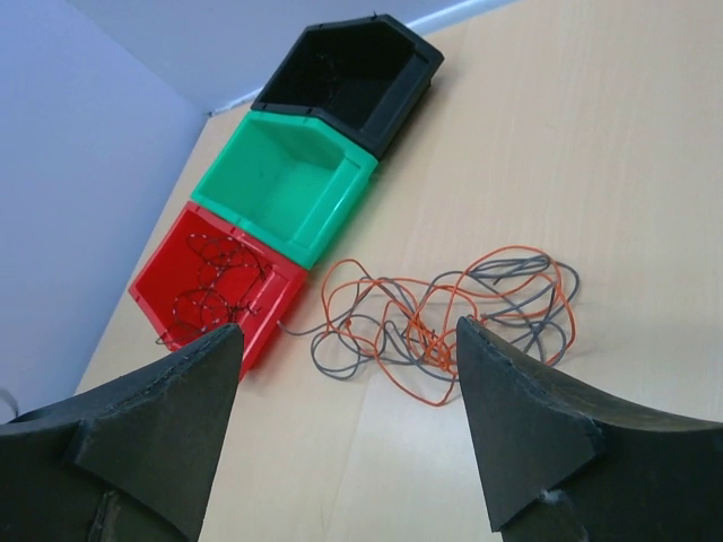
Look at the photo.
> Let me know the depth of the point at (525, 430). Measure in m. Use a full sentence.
Measured from the camera, the point at (525, 430) is 0.086 m away.
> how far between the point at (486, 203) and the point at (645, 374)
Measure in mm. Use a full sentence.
The segment joining the point at (486, 203) and the point at (645, 374) has a length of 165 mm.
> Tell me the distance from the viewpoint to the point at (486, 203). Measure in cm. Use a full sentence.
The camera sees the point at (486, 203) at a depth of 34.7 cm.
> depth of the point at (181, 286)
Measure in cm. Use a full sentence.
Relative to the camera, the point at (181, 286) sits at a depth of 50.3 cm.
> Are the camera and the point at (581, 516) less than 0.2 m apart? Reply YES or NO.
YES.
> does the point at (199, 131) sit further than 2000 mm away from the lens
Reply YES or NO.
NO.
